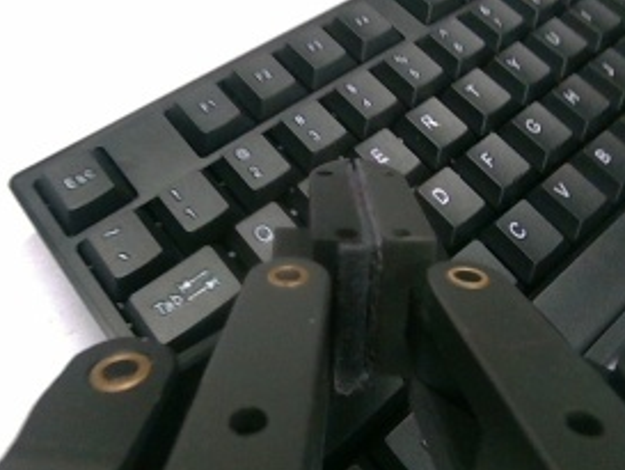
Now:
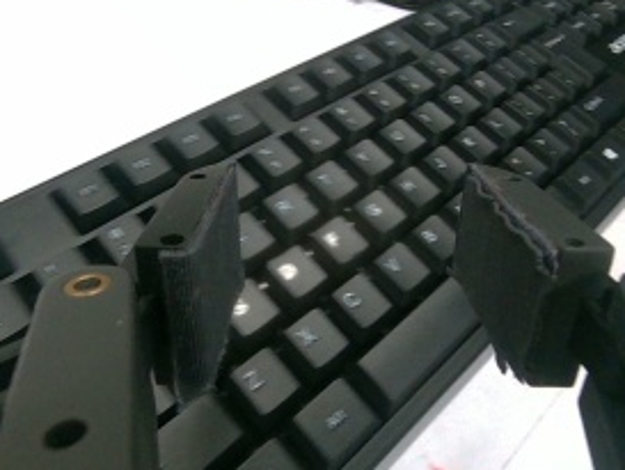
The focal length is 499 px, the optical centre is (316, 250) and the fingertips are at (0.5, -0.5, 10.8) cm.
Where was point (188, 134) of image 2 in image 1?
[312, 40]
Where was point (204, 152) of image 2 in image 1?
[332, 61]
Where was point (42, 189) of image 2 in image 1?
[157, 106]
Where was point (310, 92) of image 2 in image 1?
out of view
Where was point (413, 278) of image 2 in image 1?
[585, 206]
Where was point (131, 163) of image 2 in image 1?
[251, 76]
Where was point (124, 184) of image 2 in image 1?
[245, 99]
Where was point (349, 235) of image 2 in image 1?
[506, 155]
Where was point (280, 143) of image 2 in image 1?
[417, 49]
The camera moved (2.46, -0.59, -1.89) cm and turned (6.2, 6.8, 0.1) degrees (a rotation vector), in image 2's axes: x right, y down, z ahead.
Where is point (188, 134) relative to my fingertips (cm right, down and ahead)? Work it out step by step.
In image 1: (312, 40)
Lens distortion: small
With the camera's turn undone = (312, 40) rotated by (-6.2, -6.8, -0.1) degrees = (253, 100)
Shift in x = 253 - 188 = 65 px
Pixels from centre = 253 - 316 = -63 px
Depth = (focal length * move right - pixels from centre * move ahead) / shift = (499 * 2.46 - (-63) * (-1.89)) / 65 = (1227.54 - 119.07) / 65 = 1108.47 / 65 = 17.1 cm
Right of the camera = (x - centre x) * depth / focal length = (188 - 316) * 17.1 / 499 = -4.4 cm
Down from the camera = (y - centre y) * depth / focal length = (134 - 250) * 17.1 / 499 = -4.0 cm
Offset = (right, down, depth) - fingertips = (-4.4, -4.0, 17.1) - (0.5, -0.5, 10.8) = (-4.9, -3.5, 6.3) cm
If I closed now, would that point be between the fingertips? no
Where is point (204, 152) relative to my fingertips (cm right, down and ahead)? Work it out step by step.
In image 1: (332, 61)
Lens distortion: small
With the camera's turn undone = (332, 61) rotated by (-6.2, -6.8, -0.1) degrees = (273, 120)
Shift in x = 273 - 204 = 69 px
Pixels from centre = 273 - 316 = -43 px
Depth = (focal length * move right - pixels from centre * move ahead) / shift = (499 * 2.46 - (-43) * (-1.89)) / 69 = (1227.54 - 81.27) / 69 = 1146.27 / 69 = 16.6 cm
Right of the camera = (x - centre x) * depth / focal length = (204 - 316) * 16.6 / 499 = -3.7 cm
Down from the camera = (y - centre y) * depth / focal length = (152 - 250) * 16.6 / 499 = -3.3 cm
Offset = (right, down, depth) - fingertips = (-3.7, -3.3, 16.6) - (0.5, -0.5, 10.8) = (-4.2, -2.8, 5.8) cm
If I closed now, would that point be between the fingertips? no
